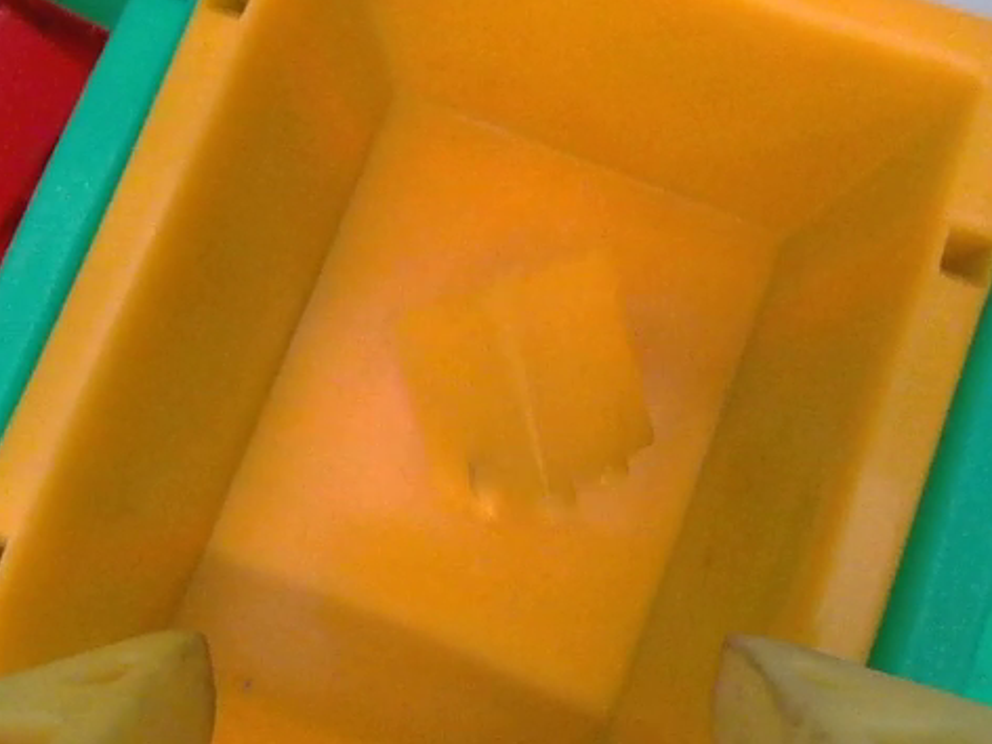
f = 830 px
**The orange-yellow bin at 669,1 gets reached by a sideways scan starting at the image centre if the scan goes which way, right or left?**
right

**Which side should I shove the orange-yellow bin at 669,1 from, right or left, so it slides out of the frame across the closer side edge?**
left

